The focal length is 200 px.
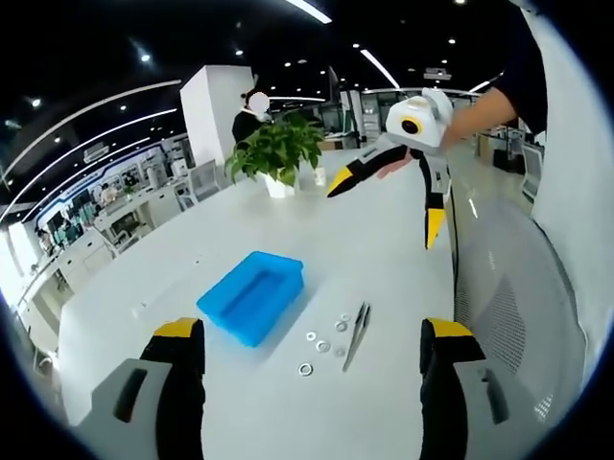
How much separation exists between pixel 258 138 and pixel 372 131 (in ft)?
18.635

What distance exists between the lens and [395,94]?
14.484ft

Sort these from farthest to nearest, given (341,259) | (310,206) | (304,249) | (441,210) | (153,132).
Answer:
(153,132) → (310,206) → (304,249) → (341,259) → (441,210)

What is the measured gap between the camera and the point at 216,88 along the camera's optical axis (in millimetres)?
2440

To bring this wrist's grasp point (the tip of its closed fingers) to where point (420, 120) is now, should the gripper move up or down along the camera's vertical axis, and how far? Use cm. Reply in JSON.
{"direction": "up", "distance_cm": 18.6}

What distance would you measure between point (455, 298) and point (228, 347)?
380 millimetres

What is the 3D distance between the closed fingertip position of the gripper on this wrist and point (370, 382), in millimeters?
162

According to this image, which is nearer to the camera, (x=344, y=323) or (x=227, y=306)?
(x=344, y=323)

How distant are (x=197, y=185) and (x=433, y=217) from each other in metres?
2.668

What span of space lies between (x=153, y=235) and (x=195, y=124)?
3133mm

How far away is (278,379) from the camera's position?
0.211 metres

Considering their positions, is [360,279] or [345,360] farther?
[360,279]

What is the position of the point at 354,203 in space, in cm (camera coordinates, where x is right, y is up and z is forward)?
(14.2, 9.0, 65.4)

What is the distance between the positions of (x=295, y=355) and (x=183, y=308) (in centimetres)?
26.3

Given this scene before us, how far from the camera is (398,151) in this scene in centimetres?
25.6

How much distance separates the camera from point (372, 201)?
64.7 centimetres

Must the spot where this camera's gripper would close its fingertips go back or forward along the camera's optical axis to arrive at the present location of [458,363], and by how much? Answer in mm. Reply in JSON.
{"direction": "back", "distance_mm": 64}

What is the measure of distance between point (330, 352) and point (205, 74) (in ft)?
12.273

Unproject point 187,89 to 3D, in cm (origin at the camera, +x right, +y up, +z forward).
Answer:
(-226.5, 259.2, 251.5)

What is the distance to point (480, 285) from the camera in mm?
248

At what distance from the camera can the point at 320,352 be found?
0.242 m

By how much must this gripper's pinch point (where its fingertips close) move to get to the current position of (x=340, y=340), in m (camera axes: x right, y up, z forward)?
(0.037, -0.096, 0.139)

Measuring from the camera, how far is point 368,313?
0.285 metres

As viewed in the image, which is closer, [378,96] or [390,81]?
[390,81]

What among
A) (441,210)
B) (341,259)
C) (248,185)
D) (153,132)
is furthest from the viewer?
(153,132)

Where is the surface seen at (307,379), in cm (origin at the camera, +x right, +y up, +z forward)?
(-0.5, -19.0, 20.7)

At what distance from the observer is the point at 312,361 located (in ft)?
0.756
